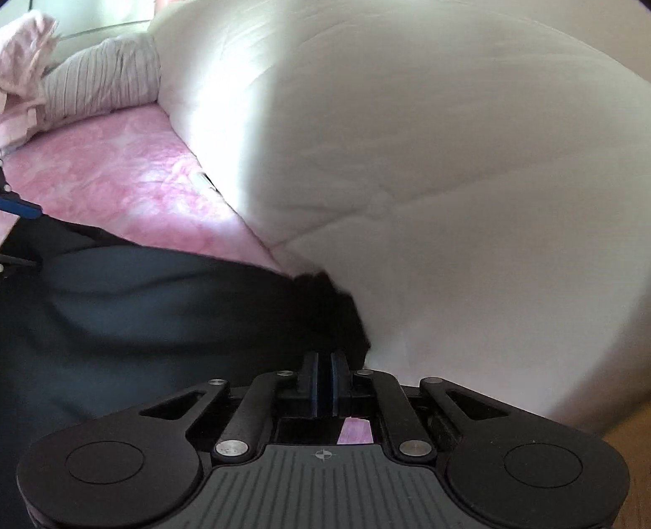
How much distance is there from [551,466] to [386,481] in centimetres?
3.4

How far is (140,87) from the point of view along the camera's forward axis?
0.50 metres

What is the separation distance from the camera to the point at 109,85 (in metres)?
0.46

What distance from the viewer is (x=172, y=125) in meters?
0.47

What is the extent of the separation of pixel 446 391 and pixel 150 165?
0.45 metres

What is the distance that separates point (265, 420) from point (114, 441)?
0.04 metres

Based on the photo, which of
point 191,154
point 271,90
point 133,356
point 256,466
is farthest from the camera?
point 191,154

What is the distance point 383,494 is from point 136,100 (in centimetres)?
75.5

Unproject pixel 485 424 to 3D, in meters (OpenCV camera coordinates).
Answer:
(0.037, 0.036, 0.058)

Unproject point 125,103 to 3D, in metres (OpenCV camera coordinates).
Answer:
(-0.434, -0.363, 0.509)

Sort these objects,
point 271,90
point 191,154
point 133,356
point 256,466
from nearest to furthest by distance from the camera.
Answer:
point 256,466 < point 133,356 < point 271,90 < point 191,154

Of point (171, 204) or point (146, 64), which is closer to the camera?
point (171, 204)

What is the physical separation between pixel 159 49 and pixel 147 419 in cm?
75.5

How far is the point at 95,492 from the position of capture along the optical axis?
3.1 cm

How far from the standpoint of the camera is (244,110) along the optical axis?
0.32m

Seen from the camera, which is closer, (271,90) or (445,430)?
(445,430)

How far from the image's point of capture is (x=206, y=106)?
0.38 metres

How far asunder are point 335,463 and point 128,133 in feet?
1.96

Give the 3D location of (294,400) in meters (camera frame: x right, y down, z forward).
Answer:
(-0.009, 0.040, 0.085)

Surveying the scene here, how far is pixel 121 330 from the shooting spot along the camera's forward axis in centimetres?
16.9

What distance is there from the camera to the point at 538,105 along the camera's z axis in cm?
14.6

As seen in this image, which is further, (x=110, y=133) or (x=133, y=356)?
(x=110, y=133)

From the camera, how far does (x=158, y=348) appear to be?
0.17 m
